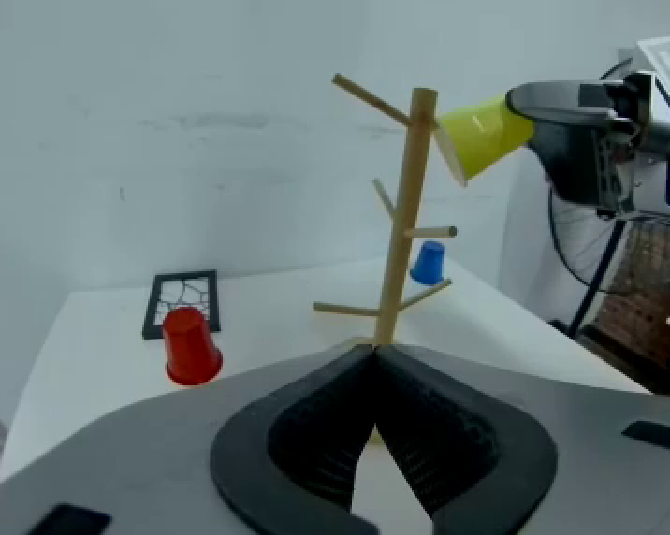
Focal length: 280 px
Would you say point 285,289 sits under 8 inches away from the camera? No.
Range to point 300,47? ~14.9 inches.
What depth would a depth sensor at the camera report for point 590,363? ~14.4 inches.
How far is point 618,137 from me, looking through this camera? ~5.6 inches.
